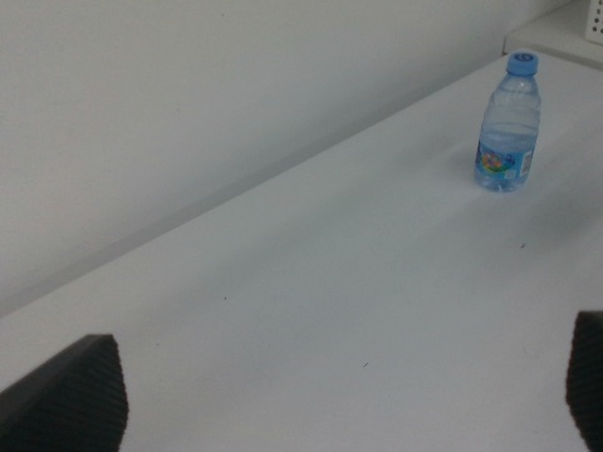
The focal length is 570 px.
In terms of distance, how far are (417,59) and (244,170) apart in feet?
1.09

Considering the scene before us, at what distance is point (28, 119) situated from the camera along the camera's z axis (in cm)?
57.2

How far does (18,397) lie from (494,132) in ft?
2.09

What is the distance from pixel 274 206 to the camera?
26.75 inches

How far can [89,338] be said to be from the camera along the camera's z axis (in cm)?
11.1

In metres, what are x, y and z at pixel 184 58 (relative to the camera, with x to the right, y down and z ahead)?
(-0.129, -0.185, 0.637)

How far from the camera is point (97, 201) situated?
2.180ft

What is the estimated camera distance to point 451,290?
0.56m

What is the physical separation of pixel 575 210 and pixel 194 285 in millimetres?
429

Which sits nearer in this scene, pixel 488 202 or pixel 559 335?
pixel 559 335

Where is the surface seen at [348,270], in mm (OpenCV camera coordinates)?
(49, 47, 591)

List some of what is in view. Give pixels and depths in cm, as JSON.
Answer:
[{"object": "bottle", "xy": [509, 123], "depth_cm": 63.9}]

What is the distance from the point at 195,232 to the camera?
2.162 ft

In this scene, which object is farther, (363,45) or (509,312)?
(363,45)

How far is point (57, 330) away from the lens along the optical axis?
0.57 meters

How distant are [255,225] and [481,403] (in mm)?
315

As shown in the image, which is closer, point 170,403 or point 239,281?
point 170,403

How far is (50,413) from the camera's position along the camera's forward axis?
0.09 meters
